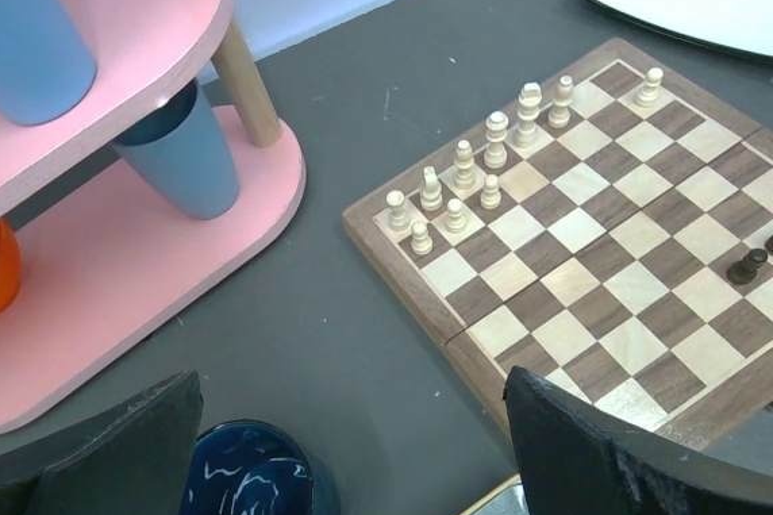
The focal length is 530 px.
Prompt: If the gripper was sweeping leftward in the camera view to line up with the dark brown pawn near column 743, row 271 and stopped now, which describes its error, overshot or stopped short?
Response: overshot

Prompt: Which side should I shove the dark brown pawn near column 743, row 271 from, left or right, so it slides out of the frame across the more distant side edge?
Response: right

